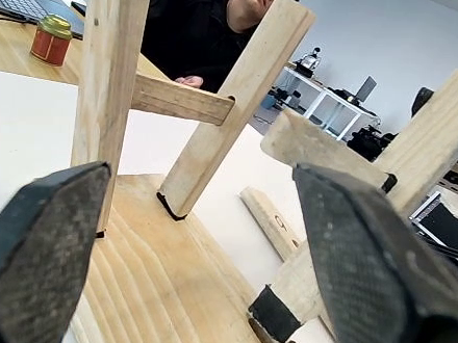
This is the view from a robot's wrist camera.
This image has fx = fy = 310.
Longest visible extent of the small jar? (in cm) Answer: 7.8 cm.
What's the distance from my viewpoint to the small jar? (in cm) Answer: 52.5 cm.
